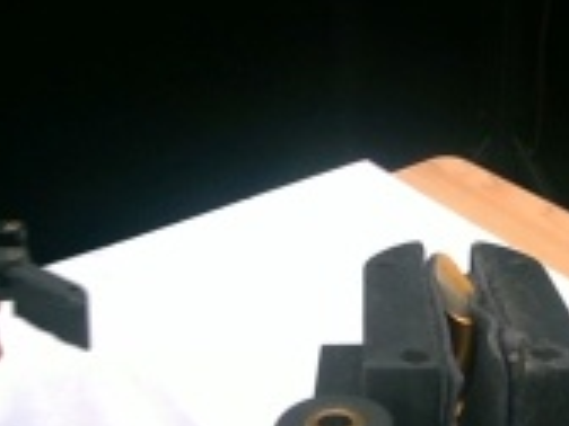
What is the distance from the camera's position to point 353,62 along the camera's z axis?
139.1cm

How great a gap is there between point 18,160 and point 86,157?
96 mm

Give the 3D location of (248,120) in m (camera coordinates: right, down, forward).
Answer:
(-0.055, -0.159, 1.306)

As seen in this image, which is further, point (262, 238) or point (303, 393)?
point (262, 238)

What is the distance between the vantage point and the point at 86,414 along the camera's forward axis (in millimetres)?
443

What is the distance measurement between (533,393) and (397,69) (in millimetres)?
1439

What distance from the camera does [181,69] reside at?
1195 mm

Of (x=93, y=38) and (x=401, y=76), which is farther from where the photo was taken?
(x=401, y=76)

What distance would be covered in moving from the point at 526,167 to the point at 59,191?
97.4 centimetres

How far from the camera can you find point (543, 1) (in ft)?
4.774

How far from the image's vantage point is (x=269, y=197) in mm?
656

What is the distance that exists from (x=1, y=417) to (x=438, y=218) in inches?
13.59

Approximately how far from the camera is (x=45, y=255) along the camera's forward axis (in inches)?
45.68

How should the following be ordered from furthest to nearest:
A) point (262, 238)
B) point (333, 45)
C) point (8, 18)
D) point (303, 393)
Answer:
point (333, 45) → point (8, 18) → point (262, 238) → point (303, 393)

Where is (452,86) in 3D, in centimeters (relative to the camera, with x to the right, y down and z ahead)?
(36.1, -27.1, 155.5)

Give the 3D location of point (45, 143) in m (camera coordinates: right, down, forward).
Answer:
(-0.333, -0.097, 1.110)

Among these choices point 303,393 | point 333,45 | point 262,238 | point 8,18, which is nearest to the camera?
point 303,393

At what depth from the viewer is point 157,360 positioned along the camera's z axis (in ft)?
1.570

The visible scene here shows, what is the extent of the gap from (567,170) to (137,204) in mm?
976

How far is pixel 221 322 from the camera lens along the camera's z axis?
0.506 metres

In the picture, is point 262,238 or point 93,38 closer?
point 262,238

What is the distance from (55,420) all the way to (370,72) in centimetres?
110.1

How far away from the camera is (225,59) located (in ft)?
4.049
